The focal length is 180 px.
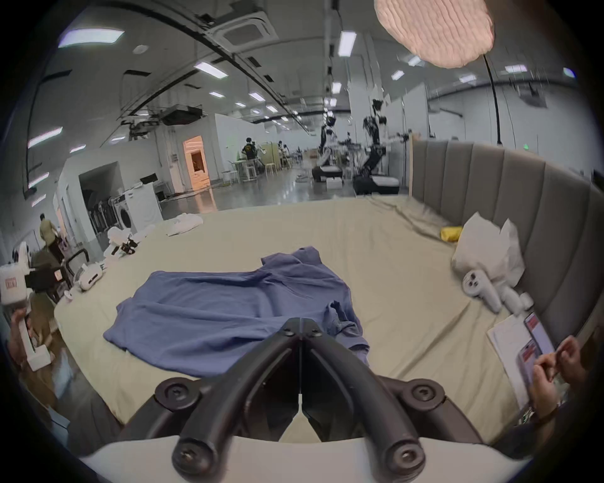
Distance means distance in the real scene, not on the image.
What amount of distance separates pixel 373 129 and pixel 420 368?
8.791 ft

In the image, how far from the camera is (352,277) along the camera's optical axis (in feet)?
1.370

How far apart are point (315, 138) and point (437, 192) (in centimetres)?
683.0

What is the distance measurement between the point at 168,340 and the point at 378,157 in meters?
2.798

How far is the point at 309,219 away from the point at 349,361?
723 millimetres

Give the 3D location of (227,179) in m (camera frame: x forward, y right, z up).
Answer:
(6.029, -2.765, 2.324)

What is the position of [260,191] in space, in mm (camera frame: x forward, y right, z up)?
(4025, -971, 1180)

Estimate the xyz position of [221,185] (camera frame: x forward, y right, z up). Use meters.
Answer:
(5.983, -3.000, 2.105)

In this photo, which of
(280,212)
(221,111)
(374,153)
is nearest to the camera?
(280,212)

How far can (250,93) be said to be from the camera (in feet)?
16.982

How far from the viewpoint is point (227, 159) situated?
6110mm

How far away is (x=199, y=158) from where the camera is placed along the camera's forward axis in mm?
6112

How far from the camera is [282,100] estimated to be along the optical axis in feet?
19.088

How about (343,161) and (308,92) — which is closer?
(343,161)

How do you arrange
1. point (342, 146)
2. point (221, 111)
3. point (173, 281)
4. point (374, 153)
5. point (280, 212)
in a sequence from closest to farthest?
point (173, 281), point (280, 212), point (374, 153), point (342, 146), point (221, 111)

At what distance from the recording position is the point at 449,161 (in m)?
0.522

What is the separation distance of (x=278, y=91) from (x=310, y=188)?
5529 mm

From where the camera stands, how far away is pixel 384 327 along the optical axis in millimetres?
285

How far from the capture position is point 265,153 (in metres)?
6.248

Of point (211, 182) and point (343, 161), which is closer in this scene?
point (343, 161)

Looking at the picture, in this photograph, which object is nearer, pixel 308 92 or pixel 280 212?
pixel 280 212

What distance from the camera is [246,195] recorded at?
12.939ft

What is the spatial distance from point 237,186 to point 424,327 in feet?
19.084
